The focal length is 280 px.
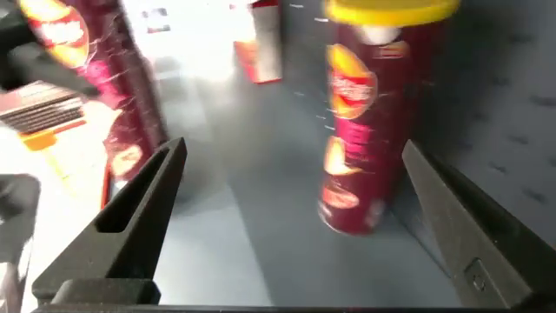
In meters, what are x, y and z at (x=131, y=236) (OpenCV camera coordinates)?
(-0.039, 0.021, 0.075)

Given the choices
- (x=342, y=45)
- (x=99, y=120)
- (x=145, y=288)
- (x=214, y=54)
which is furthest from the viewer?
(x=214, y=54)

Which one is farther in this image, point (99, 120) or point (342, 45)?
point (99, 120)

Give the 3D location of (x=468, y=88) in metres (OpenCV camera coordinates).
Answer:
(0.133, -0.047, 0.194)

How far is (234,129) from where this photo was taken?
42.2cm

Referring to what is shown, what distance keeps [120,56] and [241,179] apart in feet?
0.623

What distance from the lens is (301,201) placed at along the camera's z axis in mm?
325

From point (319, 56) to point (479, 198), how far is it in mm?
314

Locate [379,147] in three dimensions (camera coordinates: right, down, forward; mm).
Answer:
(76, -6, 211)

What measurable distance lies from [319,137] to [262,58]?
0.595 feet

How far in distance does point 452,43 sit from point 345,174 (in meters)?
0.121

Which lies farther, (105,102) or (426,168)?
(105,102)

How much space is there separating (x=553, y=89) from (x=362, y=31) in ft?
0.351

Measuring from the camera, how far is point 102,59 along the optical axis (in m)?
0.207

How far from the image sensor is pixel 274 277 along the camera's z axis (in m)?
0.263

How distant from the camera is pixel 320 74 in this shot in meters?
0.376

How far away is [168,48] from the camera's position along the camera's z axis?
660 millimetres

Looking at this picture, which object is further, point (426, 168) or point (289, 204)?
point (289, 204)

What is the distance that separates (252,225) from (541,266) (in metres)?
0.261

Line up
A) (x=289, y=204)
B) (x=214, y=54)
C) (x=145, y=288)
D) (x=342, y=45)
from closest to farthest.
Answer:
1. (x=145, y=288)
2. (x=342, y=45)
3. (x=289, y=204)
4. (x=214, y=54)

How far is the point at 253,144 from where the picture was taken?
0.399 meters

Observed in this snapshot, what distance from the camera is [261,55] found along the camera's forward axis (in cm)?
48.0

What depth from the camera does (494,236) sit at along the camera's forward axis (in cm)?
7.4
